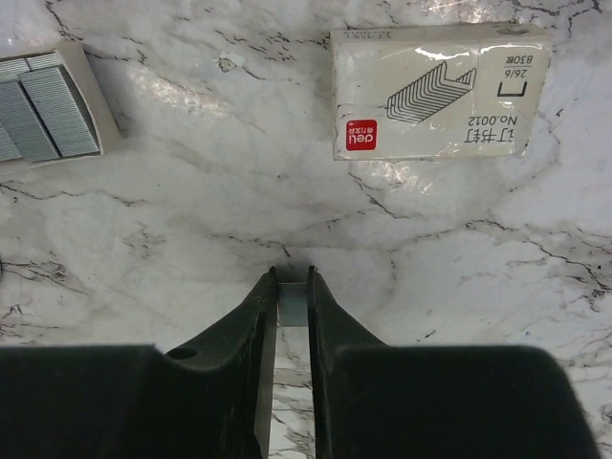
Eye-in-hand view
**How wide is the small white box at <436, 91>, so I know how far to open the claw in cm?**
3.4 centimetres

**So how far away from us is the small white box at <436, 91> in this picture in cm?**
9.7 centimetres

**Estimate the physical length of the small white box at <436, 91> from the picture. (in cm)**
5.4 centimetres

